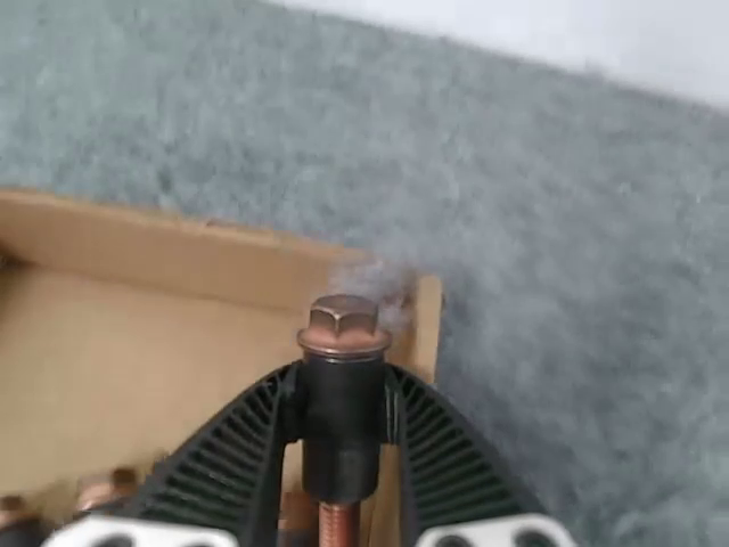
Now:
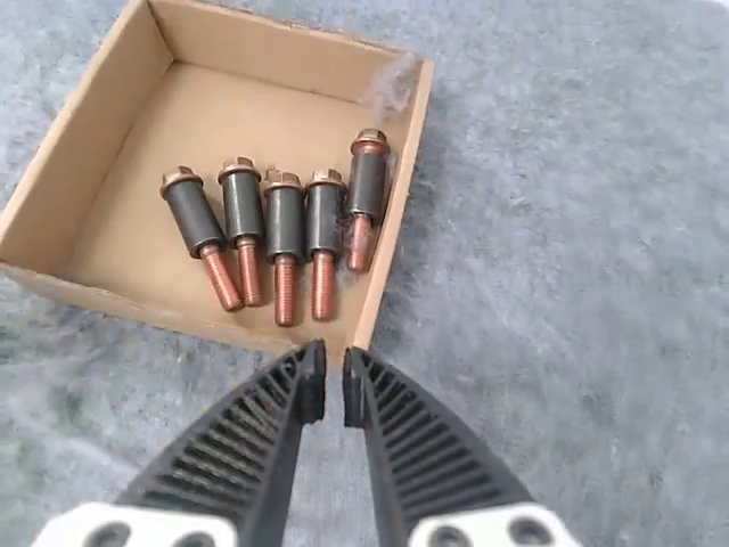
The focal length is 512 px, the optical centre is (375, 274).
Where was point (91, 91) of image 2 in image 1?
out of view
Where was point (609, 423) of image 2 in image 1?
out of view
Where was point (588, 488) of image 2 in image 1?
out of view
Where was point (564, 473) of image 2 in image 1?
out of view
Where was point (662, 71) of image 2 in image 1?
out of view
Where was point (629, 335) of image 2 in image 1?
out of view
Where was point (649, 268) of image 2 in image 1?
out of view
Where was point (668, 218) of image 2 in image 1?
out of view
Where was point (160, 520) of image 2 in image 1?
on the gripper
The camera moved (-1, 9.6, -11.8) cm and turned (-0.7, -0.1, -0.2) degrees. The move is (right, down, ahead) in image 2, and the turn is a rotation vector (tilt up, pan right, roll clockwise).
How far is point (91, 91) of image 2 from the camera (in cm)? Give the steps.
Match in image 1: out of view, so can't triangulate
Depth by eye ≈ 26.7 cm
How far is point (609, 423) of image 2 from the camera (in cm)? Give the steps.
Match in image 1: out of view, so can't triangulate
Depth by eye ≈ 27.3 cm
